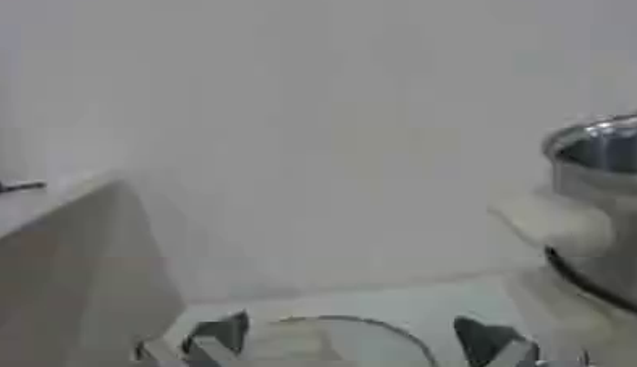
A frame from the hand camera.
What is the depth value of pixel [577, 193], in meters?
approximately 0.311 m

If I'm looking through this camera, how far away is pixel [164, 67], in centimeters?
approximately 70.4 cm

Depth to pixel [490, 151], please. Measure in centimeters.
approximately 67.7 cm

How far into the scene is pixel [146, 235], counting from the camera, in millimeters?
approximately 762 mm

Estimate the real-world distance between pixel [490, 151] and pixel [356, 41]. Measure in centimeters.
approximately 22.0 cm

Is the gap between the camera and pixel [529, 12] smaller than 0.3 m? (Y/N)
N

